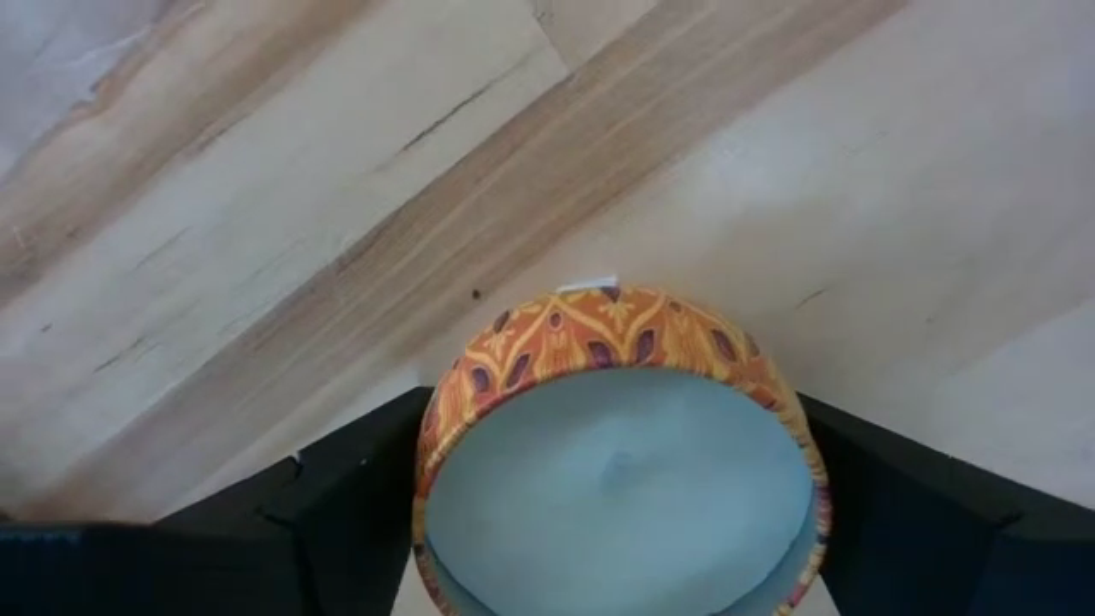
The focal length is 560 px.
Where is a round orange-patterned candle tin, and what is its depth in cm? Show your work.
Location: (621, 497)
Edges: (420, 450), (816, 450)
Span in the image = 816 - 420 = 396 px
Real span ≈ 5.6 cm
Depth = focal length × real span / span in the image = 560 × 5.6 / 396 = 7.9 cm
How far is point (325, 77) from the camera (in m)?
0.084
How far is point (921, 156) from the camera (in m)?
0.089
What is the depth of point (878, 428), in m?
0.085
